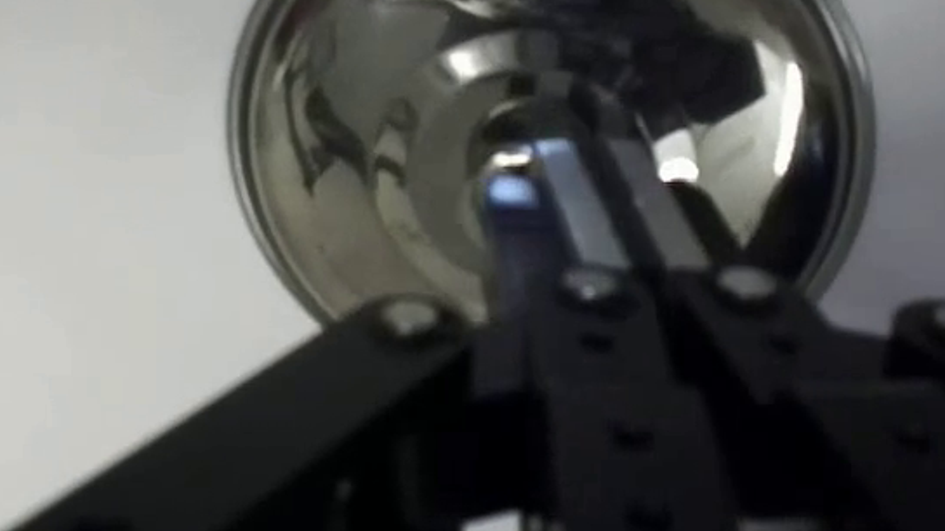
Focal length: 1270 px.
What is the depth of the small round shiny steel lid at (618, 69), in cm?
18.7
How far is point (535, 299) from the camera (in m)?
0.128
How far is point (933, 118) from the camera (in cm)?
18.5
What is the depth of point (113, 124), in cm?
21.4
